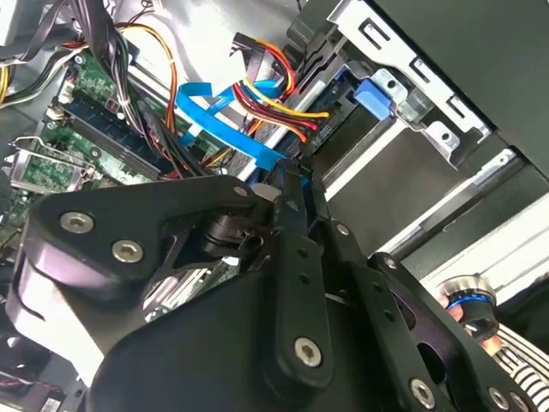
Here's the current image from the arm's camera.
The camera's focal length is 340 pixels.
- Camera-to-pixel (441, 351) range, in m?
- Pixel (441, 351) has a depth from the camera of 0.094 m.
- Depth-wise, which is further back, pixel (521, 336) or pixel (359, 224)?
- Comparing pixel (359, 224) and pixel (521, 336), the more distant object is pixel (521, 336).
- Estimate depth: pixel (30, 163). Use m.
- Along the camera's viewing axis, pixel (30, 163) is 0.334 m out.
